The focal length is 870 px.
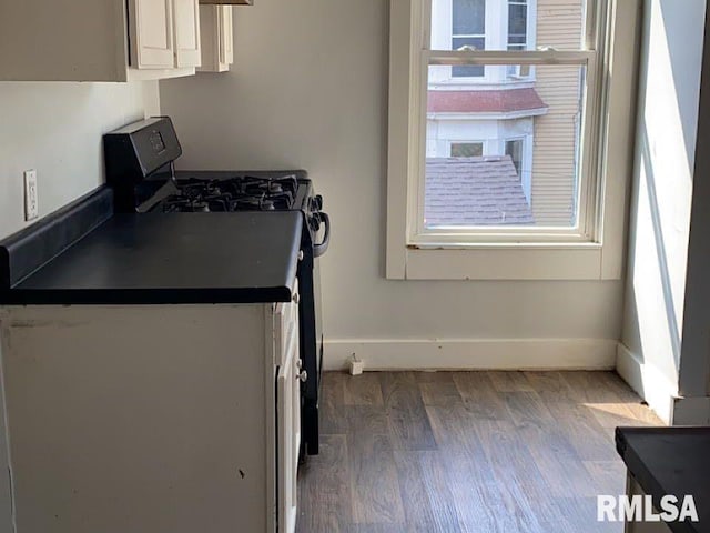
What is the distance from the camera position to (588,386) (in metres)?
3.61

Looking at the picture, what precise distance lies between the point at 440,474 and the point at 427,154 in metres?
1.42

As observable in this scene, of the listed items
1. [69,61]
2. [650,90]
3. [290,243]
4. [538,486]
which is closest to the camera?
[69,61]

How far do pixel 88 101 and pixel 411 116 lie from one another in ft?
4.90

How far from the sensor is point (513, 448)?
3.02 meters

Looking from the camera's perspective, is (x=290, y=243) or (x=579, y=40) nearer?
(x=290, y=243)

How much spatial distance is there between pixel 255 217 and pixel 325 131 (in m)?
1.18

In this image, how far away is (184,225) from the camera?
2398 millimetres

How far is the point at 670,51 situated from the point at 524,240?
0.97 meters

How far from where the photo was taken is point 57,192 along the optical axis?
86.6 inches

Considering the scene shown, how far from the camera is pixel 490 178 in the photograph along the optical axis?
3.70 meters

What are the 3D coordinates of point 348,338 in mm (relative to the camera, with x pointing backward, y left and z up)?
(-3783, 27, -312)

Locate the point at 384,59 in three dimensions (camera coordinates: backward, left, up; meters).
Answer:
(-3.53, -0.12, 0.84)

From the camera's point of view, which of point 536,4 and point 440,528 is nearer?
point 440,528

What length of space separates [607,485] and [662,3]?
5.95 ft

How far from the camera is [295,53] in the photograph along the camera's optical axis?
11.6 feet

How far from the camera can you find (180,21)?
2307 millimetres

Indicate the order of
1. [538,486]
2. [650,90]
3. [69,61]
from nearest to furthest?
[69,61]
[538,486]
[650,90]

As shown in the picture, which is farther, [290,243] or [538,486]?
[538,486]

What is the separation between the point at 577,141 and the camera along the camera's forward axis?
3688mm

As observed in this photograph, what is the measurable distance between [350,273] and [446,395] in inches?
26.3

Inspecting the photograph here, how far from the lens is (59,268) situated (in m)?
1.92

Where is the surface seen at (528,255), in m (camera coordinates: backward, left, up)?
(-3.70, -0.74, 0.04)
